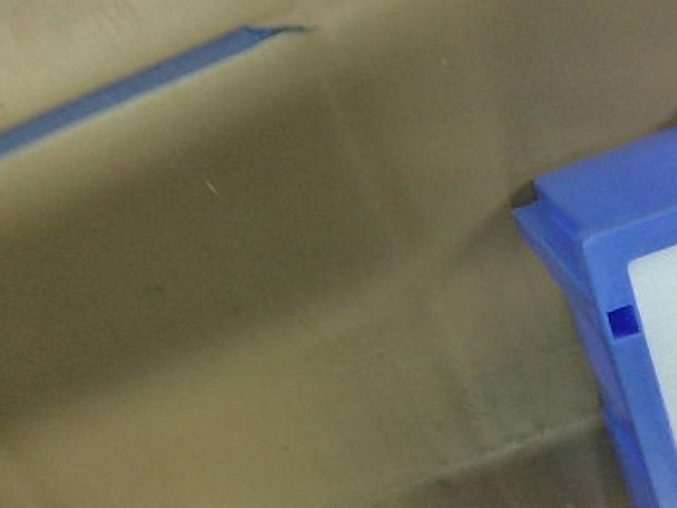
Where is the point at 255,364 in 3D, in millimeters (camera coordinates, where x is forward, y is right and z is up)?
(384, -42, -56)

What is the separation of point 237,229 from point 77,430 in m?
0.140

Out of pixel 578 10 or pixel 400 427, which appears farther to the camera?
pixel 400 427

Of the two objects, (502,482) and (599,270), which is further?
(502,482)

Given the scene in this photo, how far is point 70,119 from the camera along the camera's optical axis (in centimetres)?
35.3

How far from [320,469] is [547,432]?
12.3 cm

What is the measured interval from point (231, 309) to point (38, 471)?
141 millimetres

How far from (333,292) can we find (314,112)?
0.286 ft

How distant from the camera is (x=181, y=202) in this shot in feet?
1.188

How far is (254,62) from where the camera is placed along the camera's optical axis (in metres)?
0.343

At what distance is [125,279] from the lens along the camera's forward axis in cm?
37.4

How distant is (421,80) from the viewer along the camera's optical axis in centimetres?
34.2

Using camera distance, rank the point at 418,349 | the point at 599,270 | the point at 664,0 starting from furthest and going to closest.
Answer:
the point at 418,349
the point at 664,0
the point at 599,270

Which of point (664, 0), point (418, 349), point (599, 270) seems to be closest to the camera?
point (599, 270)

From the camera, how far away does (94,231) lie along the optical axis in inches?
14.47

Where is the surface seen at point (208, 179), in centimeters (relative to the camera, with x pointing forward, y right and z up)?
(35.9, -6.0, 3.5)

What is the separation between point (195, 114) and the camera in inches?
13.80

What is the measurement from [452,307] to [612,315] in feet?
0.436

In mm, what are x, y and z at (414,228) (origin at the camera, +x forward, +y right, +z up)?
(361, 37, 12)

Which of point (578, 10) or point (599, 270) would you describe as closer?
point (599, 270)

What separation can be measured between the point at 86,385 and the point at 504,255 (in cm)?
22.1

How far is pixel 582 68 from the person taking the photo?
13.30 inches

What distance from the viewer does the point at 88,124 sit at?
0.354 metres
